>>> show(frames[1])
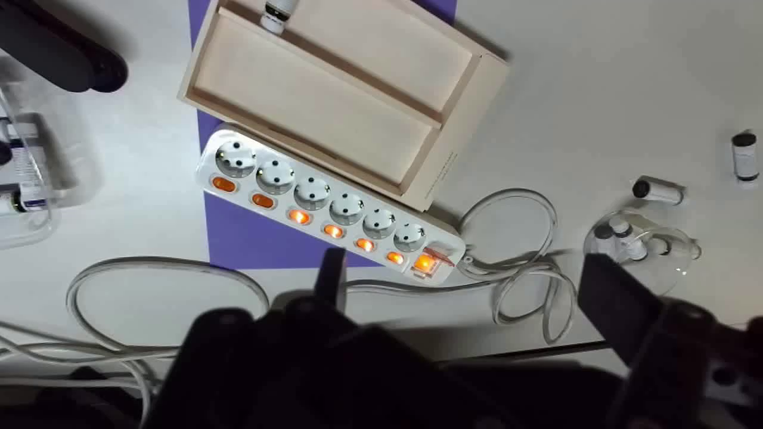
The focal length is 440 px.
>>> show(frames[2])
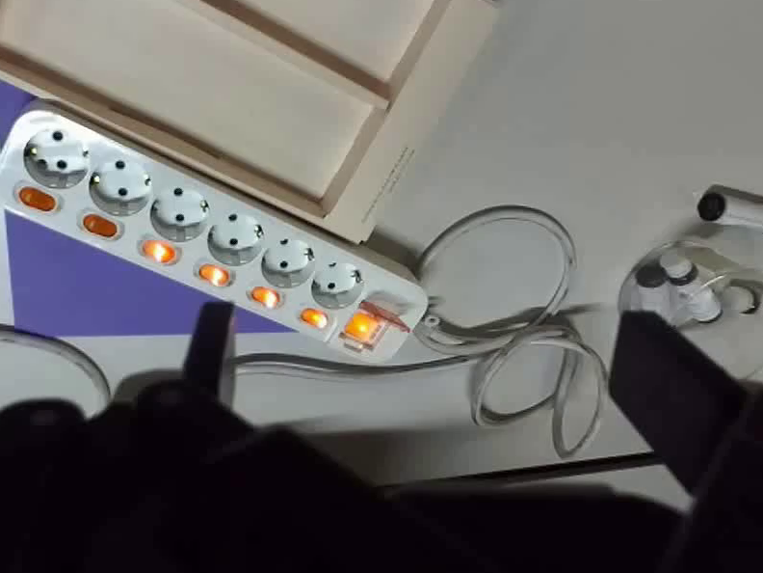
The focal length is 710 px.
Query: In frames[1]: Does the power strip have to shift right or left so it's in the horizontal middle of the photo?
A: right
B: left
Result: A
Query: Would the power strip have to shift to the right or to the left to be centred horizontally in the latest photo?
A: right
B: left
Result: A
